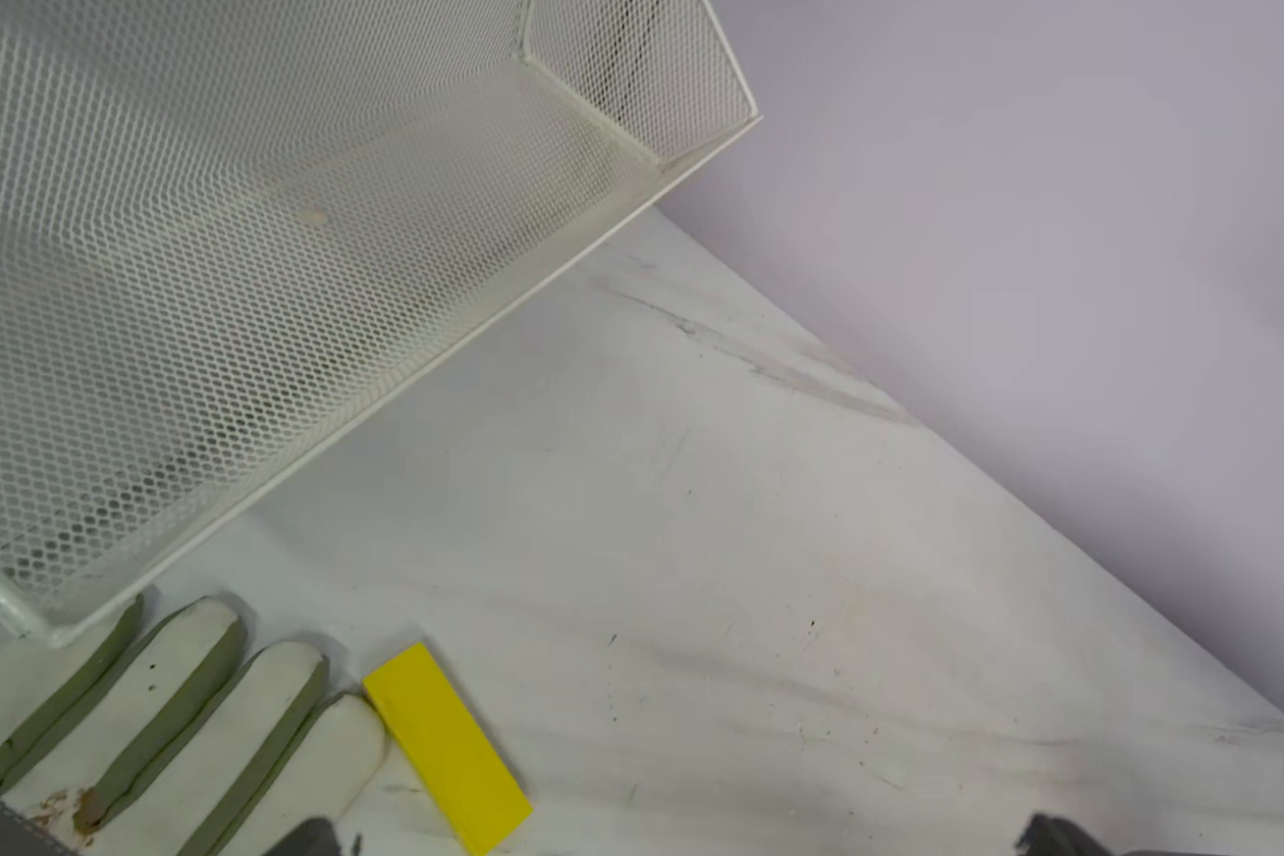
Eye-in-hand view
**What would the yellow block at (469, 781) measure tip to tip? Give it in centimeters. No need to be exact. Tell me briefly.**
From one end to the other, the yellow block at (469, 781) is roughly 9cm.

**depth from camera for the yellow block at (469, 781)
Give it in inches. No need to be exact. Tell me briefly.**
The distance between the lens and the yellow block at (469, 781) is 12in.

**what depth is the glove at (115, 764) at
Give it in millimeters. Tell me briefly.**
From where the picture was taken, the glove at (115, 764) is about 267mm away.

